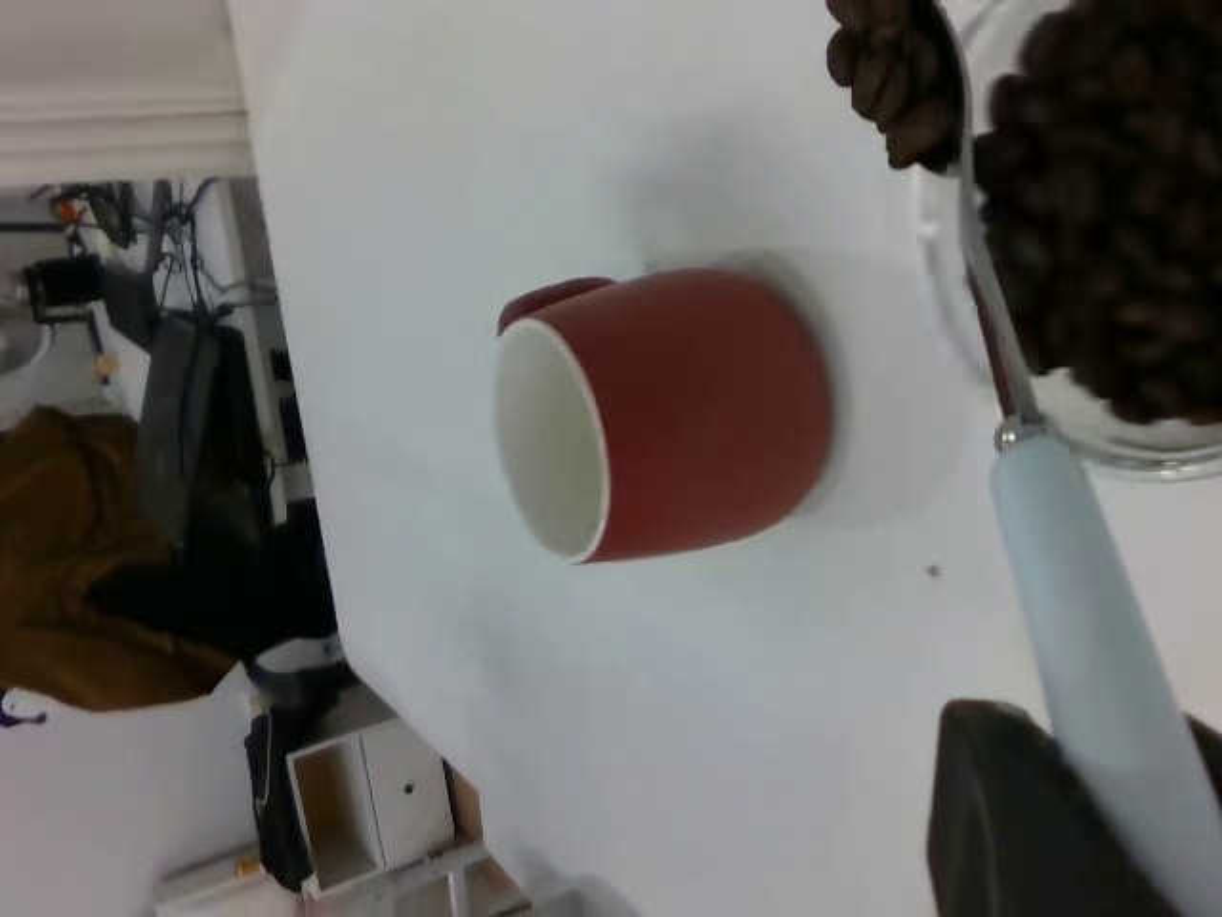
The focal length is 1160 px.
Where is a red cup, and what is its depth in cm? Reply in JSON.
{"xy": [669, 411], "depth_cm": 33.7}
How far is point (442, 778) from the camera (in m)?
3.390
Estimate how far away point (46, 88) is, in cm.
84.0
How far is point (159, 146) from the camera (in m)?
0.891
